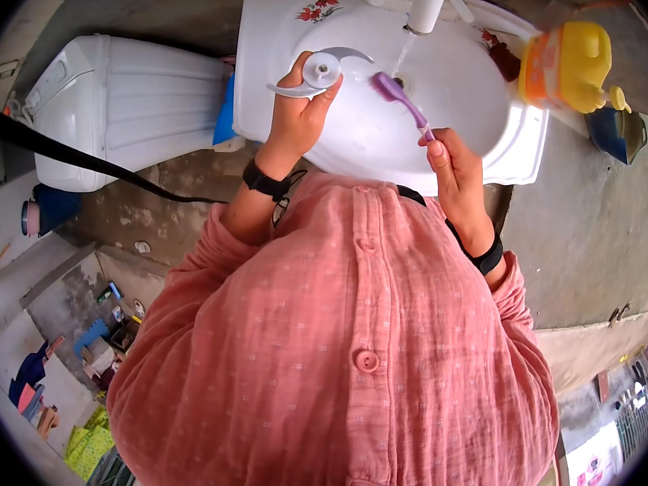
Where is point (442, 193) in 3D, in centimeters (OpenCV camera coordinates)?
(12.5, -5.0, 23.7)

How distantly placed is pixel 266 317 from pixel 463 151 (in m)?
0.230

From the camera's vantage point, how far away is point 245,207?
0.279 metres

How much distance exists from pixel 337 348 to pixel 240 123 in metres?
0.428

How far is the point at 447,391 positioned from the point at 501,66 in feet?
1.618

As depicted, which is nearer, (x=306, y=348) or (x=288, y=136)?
(x=306, y=348)

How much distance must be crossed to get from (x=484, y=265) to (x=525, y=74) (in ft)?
1.130

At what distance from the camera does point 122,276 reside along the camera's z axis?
1.632m

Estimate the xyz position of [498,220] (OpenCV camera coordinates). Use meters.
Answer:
(0.931, -0.105, 1.089)

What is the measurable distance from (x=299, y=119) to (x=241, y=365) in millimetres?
210

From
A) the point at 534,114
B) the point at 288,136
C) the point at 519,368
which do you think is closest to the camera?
the point at 519,368

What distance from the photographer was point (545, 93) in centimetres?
20.7

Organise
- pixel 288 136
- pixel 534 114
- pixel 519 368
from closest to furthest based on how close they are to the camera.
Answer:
pixel 519 368 < pixel 288 136 < pixel 534 114

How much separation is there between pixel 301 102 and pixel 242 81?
0.273m

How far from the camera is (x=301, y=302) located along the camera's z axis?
6.51 inches

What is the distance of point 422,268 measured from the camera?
19.0 cm

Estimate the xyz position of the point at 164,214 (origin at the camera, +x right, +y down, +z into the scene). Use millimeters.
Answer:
(-1129, -182, 1492)

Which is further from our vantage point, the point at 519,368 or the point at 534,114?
the point at 534,114

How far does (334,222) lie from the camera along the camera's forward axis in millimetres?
223

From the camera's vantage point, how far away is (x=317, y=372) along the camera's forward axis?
14.4cm

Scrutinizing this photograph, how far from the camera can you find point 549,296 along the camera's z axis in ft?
3.925

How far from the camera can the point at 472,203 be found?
22.7 cm
